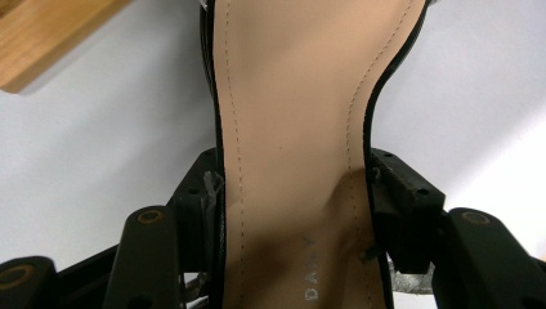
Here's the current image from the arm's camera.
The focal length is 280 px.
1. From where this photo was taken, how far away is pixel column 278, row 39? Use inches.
3.5 inches
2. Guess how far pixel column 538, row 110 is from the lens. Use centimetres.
15.5 centimetres
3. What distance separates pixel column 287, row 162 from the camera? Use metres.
0.089 metres
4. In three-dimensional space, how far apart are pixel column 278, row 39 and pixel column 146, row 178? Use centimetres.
9.0 centimetres
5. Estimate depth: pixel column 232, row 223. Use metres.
0.084 metres
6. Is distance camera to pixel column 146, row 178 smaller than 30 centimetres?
yep
